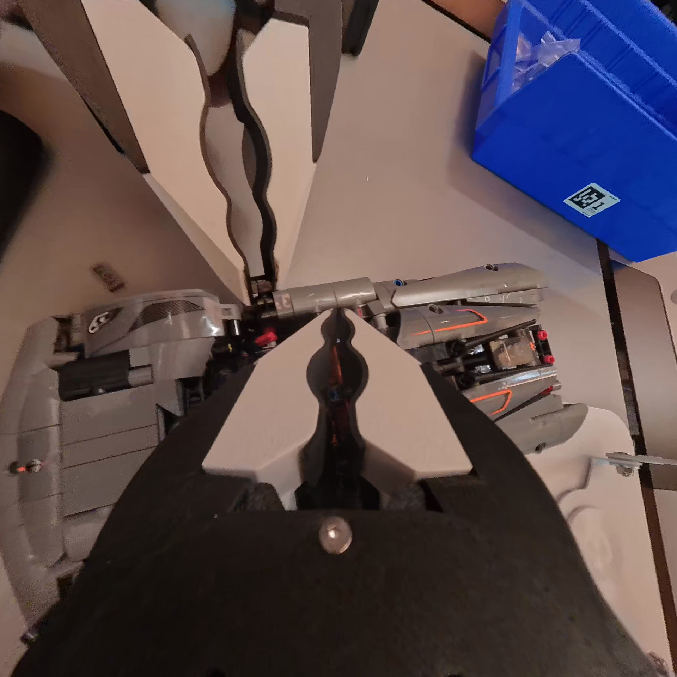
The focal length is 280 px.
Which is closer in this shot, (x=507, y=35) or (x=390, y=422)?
(x=390, y=422)

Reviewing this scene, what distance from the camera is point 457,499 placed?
5.9cm

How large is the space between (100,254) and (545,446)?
0.284 meters

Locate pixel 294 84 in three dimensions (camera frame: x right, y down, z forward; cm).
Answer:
(-1.6, -9.3, 10.4)

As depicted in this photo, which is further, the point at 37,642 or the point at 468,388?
the point at 468,388

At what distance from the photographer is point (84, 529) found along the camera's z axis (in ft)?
0.318

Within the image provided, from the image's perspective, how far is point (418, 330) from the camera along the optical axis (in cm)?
14.2

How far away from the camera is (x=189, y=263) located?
0.182 metres

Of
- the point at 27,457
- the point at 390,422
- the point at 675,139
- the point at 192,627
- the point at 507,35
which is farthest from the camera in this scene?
the point at 507,35

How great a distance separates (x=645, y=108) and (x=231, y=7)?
0.540 meters

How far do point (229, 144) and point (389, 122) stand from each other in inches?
6.26

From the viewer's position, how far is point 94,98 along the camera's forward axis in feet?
0.273

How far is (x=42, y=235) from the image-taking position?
15.8 centimetres

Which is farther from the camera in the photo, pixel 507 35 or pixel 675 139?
pixel 507 35

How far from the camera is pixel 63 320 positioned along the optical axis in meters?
0.122

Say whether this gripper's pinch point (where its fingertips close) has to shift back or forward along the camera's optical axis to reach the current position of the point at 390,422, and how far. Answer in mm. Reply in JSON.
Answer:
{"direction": "back", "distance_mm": 78}

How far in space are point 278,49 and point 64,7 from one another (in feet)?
0.188

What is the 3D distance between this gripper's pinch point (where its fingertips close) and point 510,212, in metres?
0.266

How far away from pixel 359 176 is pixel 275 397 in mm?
231

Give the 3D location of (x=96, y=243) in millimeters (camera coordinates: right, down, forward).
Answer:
(-142, -55, 167)

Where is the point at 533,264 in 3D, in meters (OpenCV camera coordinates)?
(0.203, -0.077, 0.296)

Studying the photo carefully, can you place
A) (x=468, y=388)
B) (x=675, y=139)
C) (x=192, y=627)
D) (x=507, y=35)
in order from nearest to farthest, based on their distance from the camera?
(x=192, y=627) → (x=468, y=388) → (x=675, y=139) → (x=507, y=35)

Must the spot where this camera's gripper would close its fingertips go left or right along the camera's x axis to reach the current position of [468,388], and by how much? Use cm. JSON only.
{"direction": "right", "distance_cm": 6.5}

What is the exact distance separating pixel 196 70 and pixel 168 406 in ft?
0.384

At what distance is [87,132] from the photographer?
0.180m

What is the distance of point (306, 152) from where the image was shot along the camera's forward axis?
117 millimetres

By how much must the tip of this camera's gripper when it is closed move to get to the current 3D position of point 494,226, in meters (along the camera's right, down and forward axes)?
(0.159, -0.100, 0.138)
